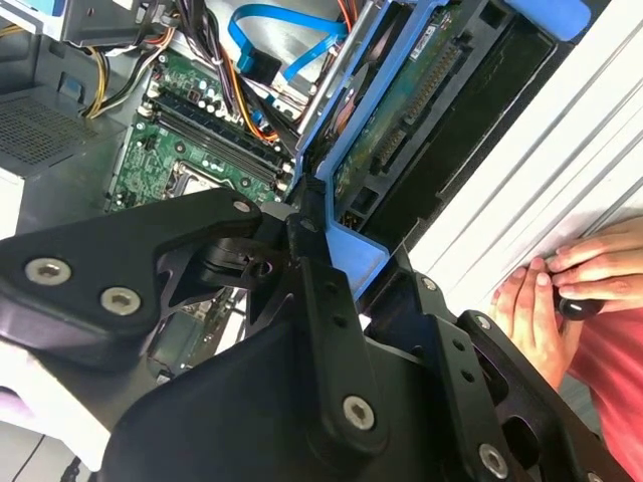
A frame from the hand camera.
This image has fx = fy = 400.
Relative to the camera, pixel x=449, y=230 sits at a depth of 457 mm.
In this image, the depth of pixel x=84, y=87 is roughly 401 mm.
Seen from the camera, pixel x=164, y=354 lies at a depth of 404 mm.
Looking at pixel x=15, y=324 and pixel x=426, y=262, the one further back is pixel x=426, y=262.
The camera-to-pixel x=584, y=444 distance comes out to 86 mm.
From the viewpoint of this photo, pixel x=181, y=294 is 105 mm away.
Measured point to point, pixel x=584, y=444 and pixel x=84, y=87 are 477 mm apart.
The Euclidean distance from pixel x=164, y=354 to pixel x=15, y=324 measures 375 mm.
